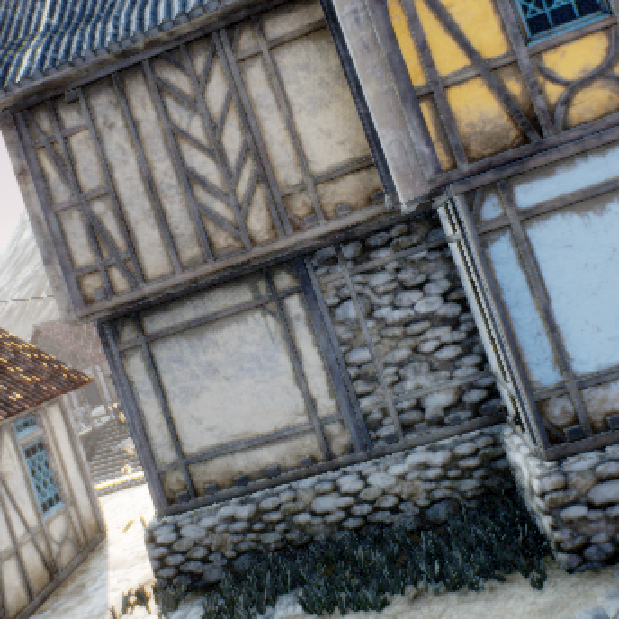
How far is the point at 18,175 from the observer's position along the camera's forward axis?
7.49m

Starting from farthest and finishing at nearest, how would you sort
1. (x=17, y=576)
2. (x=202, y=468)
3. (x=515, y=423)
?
(x=17, y=576), (x=202, y=468), (x=515, y=423)

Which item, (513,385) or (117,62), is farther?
(117,62)

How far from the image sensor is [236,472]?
811 cm

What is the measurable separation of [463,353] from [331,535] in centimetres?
295

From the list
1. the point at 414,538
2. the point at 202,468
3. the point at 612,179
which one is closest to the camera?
the point at 612,179

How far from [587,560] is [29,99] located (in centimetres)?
836

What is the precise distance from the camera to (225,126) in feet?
23.4

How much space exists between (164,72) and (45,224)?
101 inches

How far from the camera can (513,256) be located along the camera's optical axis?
5975 mm

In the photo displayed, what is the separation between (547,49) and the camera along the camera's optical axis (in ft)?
19.1

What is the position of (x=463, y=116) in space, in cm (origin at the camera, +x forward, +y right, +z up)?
(598, 160, 204)

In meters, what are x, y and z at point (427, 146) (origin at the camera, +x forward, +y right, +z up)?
(6.00, 1.22, 1.73)

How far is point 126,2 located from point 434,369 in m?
6.57

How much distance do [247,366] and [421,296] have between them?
8.33 feet

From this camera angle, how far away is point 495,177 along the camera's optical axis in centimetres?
588

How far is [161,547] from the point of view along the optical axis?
26.5 feet

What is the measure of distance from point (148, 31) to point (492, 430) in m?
6.51

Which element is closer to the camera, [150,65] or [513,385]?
[513,385]

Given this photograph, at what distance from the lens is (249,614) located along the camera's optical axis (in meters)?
6.67

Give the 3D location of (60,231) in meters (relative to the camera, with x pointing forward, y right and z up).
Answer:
(7.43, -3.31, 1.06)

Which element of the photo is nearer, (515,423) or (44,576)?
(515,423)

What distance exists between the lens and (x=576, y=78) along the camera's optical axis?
19.1 ft
